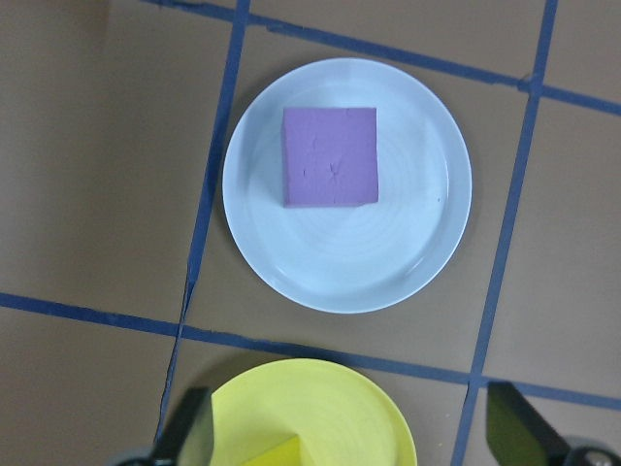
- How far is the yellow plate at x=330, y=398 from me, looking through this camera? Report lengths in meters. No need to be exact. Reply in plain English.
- The distance between the lens and the yellow plate at x=330, y=398 is 0.36 m.
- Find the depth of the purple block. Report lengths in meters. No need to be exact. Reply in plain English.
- Looking through the camera, the purple block is about 0.29 m away.
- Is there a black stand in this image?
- No
